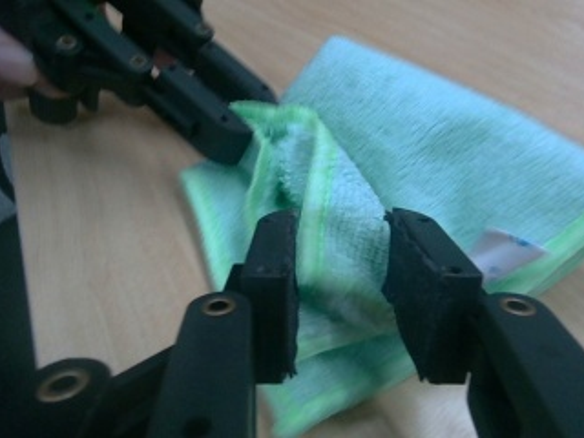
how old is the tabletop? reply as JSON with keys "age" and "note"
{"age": null, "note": "can't tell the tabletop's age from a photo"}

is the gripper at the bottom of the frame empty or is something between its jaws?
Some bunched-up fabric is between its jaws.

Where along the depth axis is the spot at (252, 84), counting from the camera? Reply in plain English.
Roughly 0.165 m.

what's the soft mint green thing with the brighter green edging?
It's a cloth that looks like a microfiber towel.

